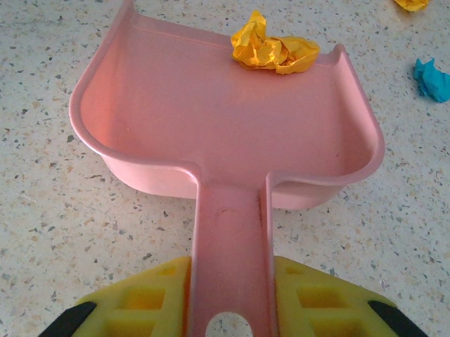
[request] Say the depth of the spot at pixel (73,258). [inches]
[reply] About 4.9 in
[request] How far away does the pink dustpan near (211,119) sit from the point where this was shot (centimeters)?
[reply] About 15.5 cm
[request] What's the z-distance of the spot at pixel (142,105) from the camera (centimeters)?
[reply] About 15.2 cm
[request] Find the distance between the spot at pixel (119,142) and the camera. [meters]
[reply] About 0.141 m
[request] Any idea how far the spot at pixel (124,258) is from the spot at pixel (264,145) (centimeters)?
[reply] About 9.2 cm
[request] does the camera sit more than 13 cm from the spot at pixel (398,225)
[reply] Yes
